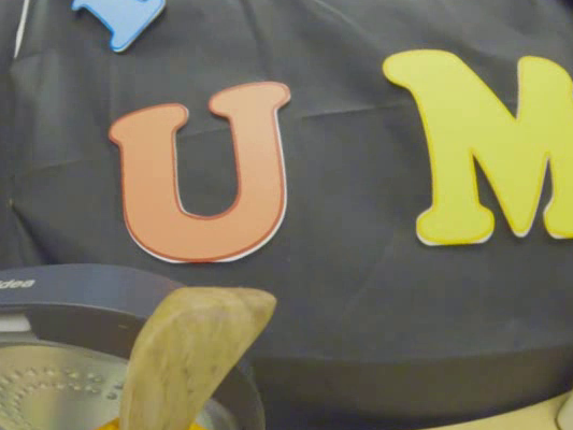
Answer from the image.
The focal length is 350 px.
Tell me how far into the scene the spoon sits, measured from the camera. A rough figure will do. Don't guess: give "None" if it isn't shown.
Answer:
~81 mm
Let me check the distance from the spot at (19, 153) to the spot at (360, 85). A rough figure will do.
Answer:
~757 mm
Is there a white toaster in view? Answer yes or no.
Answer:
no
